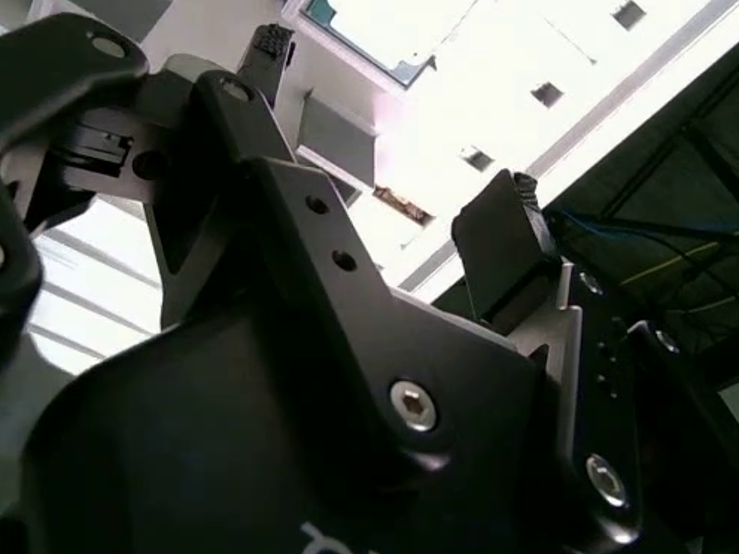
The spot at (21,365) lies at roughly 6.5 cm from the camera.
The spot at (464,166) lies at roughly 26.9 cm from the camera.
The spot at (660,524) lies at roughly 9.1 cm from the camera.
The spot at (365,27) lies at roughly 20.6 cm from the camera.
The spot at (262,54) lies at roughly 14.2 cm from the camera.
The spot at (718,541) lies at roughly 9.8 cm from the camera.
